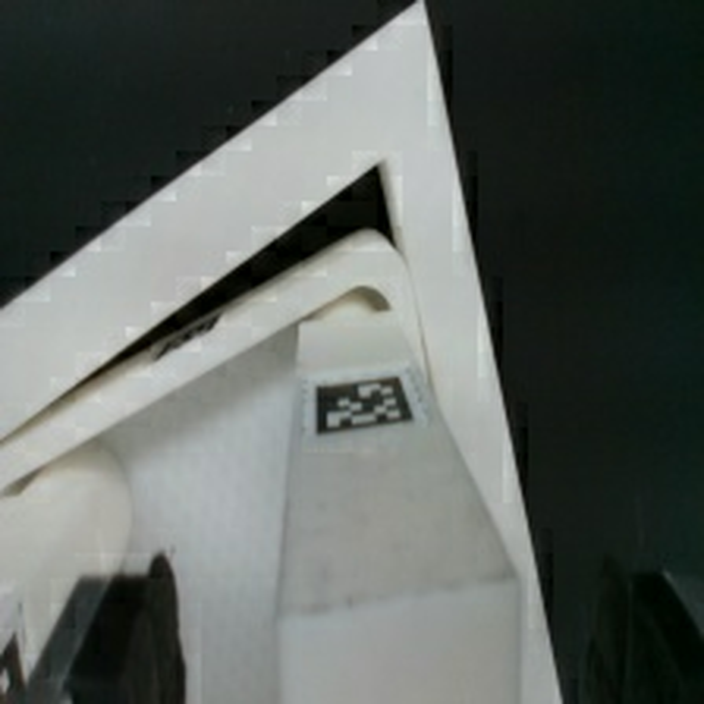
Question: how far away is the spot at pixel 136,205 from the camera in this shot
Report lengths in cm.
Answer: 17.5

Question: Work out how far the spot at pixel 513,526 is from the camera's viewpoint. Report lengths in cm.
Answer: 17.0

Question: Estimate how far the spot at pixel 136,205 lies from the spot at pixel 92,89 in the physical scene. Report lengths in cm.
Answer: 2.5

Question: From where this photo was taken, how far away is the spot at pixel 246,391, in cm?
Answer: 18.6

